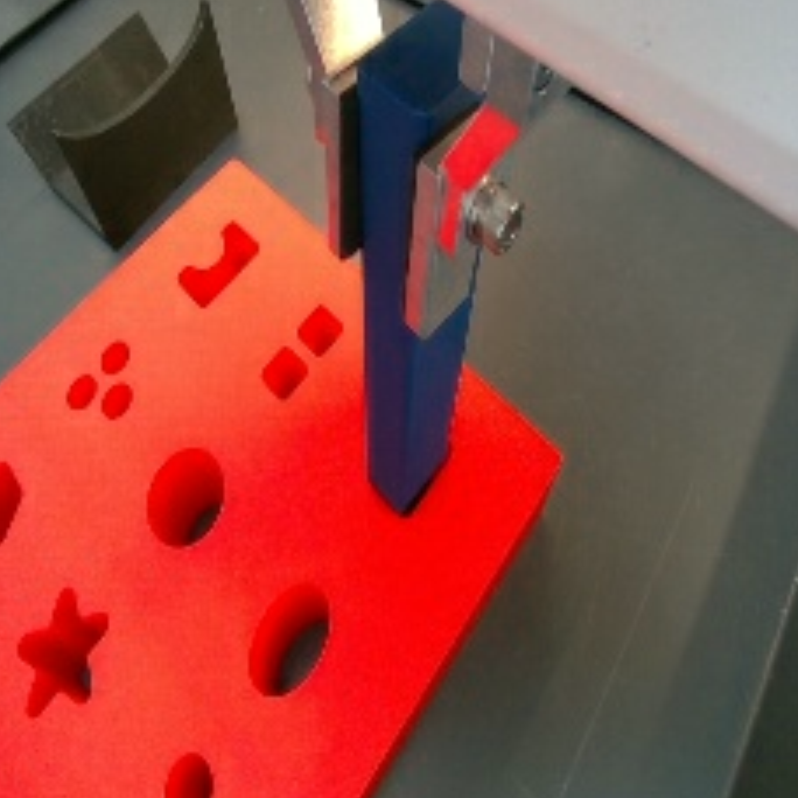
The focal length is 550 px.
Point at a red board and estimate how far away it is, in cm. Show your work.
Pixel: (103, 645)
Edge pixels: (1, 385), (398, 744)
Apparent span = sqrt((398 - 1)**2 + (744 - 385)**2) = 535 px
Real span ~ 23.2 cm
Distance = focal length * real span / apparent span = 550 * 23.2 / 535 = 23.9 cm
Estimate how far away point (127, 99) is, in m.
0.428
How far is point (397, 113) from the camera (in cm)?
11.8
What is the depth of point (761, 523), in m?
0.267
